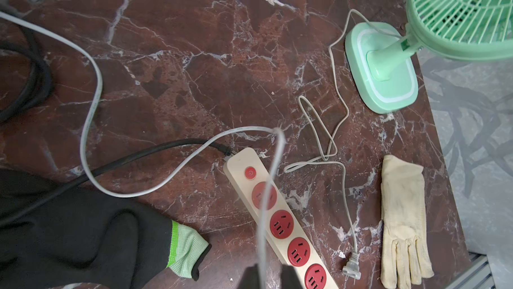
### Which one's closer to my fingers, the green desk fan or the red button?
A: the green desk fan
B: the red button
B

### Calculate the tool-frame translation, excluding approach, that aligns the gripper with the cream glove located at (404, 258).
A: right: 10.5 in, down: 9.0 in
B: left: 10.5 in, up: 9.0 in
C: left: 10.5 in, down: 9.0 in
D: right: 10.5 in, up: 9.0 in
A

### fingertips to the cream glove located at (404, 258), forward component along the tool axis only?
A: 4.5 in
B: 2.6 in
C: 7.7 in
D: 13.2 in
C

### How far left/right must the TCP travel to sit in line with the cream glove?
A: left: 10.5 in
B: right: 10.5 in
B

